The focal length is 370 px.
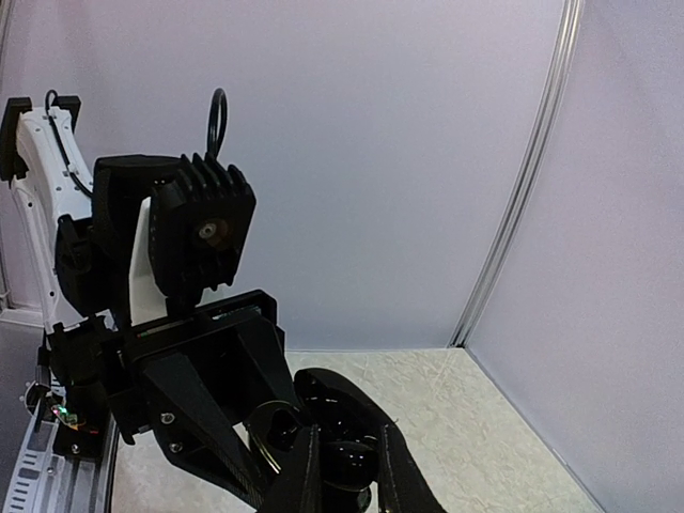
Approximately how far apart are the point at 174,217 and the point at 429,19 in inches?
23.67

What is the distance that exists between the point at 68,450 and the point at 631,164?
3.118 feet

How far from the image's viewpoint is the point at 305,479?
0.219 ft

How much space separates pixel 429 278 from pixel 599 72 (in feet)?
1.875

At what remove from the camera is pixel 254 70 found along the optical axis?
0.488 metres

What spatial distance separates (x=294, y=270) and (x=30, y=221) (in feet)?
1.461

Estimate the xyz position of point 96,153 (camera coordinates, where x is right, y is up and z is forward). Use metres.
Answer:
(-0.383, 0.158, 0.461)

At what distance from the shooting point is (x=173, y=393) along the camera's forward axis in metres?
0.123

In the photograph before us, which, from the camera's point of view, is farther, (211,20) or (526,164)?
(526,164)

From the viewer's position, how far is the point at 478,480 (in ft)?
1.514

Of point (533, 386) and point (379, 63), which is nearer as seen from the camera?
point (379, 63)

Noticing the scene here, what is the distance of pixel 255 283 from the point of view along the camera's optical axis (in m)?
0.643

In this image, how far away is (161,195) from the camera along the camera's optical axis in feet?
0.357

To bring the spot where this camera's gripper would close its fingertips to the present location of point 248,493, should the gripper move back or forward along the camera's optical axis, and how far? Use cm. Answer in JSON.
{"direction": "forward", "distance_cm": 1.8}

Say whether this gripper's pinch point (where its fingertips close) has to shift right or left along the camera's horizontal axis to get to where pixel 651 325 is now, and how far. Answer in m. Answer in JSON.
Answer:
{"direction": "right", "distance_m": 0.492}

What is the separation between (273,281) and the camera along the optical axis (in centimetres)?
65.2

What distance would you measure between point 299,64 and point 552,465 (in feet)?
2.618

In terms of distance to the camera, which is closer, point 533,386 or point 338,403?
point 338,403

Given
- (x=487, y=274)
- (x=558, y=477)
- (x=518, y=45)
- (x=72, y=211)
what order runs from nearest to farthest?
(x=72, y=211)
(x=558, y=477)
(x=518, y=45)
(x=487, y=274)

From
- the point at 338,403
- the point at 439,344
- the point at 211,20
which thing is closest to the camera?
the point at 338,403

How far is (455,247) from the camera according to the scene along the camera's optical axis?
2.462ft

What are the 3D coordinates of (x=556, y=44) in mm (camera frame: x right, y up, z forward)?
(459, 455, 603)

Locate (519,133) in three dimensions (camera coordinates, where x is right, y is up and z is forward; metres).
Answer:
(0.370, 0.256, 0.676)

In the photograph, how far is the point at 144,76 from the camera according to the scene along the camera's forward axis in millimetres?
440

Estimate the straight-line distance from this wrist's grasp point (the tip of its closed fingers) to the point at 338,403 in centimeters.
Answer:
2.1

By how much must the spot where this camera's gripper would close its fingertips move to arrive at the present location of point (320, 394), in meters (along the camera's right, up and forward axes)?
(-0.009, 0.005, 0.025)

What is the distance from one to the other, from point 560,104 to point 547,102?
29 mm
